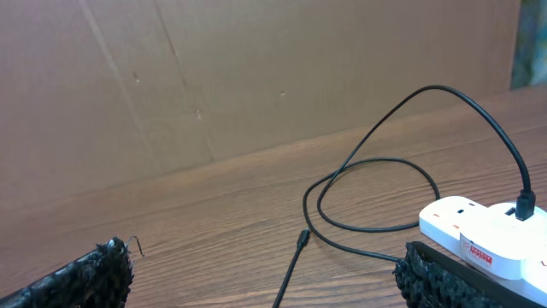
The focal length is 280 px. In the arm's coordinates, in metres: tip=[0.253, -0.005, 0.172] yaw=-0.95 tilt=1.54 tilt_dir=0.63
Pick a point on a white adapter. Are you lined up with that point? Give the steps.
White adapter: at (497, 242)
Spot straight below the gripper: below the image
Error right in the image ≈ 0.153 m
Error up in the image ≈ 0.099 m
Image right, in the arm's axes = (cos(yaw), sin(yaw)) = (cos(-0.95), sin(-0.95)) = (0.582, -0.813)
Image up, in the arm's axes = (-sin(yaw), cos(yaw)) = (0.813, 0.582)
Move = error right · image right + error up · image up = 0.153 · (0.582, -0.813) + 0.099 · (0.813, 0.582) = (0.170, -0.067) m
Goal = tip + move = (0.253, -0.005) + (0.170, -0.067) = (0.423, -0.072) m
Distance to move = √(0.170² + (-0.067)²) = 0.183 m
Lined up (within 0.02 m)? 0.183 ≥ 0.02, so no
